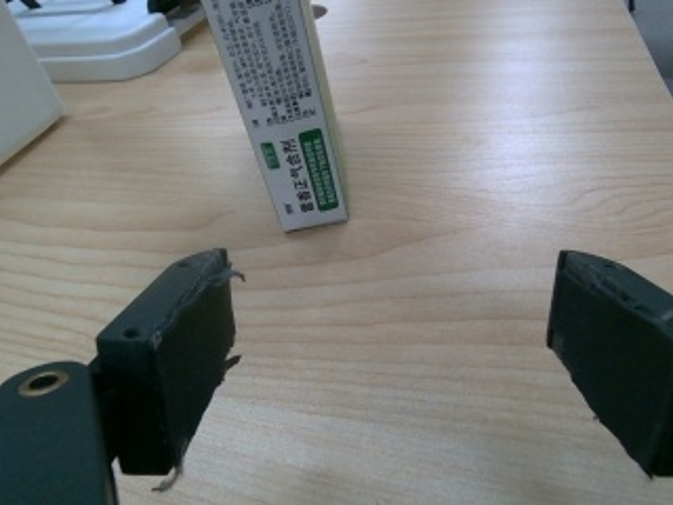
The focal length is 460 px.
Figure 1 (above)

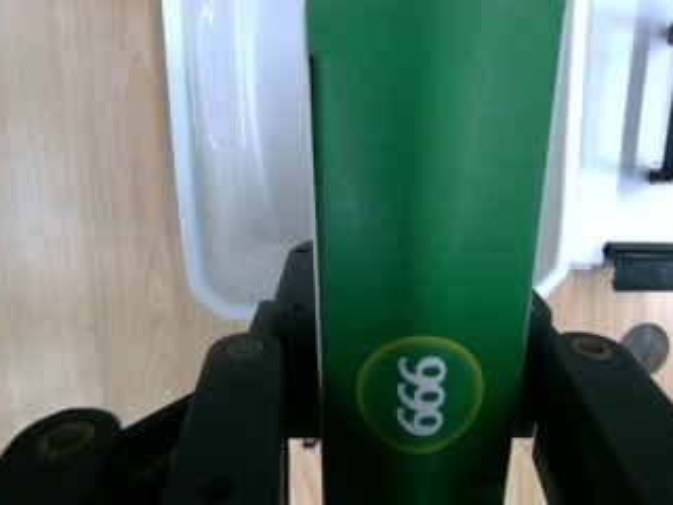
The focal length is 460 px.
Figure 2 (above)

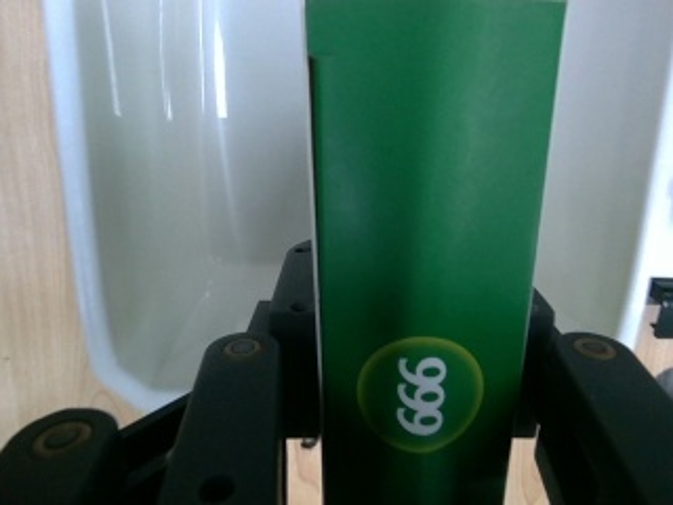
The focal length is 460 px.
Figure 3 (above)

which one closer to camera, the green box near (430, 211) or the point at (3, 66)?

green box near (430, 211)

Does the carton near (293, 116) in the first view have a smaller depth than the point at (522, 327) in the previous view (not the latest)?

nope

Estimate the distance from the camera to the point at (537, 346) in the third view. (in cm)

7.6

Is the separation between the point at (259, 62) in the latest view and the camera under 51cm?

yep

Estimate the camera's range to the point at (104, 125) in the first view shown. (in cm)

29.1

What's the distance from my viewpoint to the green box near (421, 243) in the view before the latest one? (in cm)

6.2

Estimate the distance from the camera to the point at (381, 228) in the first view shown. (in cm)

18.5

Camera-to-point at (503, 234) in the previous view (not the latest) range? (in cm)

6.2

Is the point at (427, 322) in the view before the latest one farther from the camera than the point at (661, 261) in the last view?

nope

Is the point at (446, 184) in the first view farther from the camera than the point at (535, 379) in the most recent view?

yep

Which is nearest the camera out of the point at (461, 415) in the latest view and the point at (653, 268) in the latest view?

point at (461, 415) in the latest view

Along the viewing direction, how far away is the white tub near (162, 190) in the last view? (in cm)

24.0

